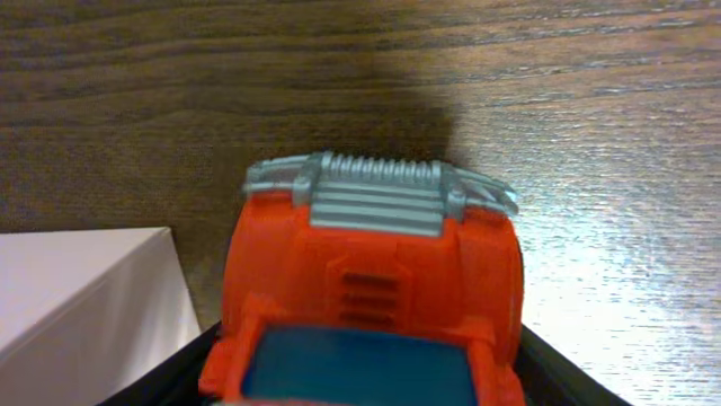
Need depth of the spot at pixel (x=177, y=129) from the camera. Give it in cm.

9.8 cm

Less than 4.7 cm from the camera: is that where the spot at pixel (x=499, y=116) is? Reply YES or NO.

NO

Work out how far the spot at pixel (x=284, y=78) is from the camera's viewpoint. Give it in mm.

91 mm

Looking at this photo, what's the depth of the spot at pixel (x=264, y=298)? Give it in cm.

6.0 cm

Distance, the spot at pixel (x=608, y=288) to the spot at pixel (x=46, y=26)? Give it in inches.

6.6 in

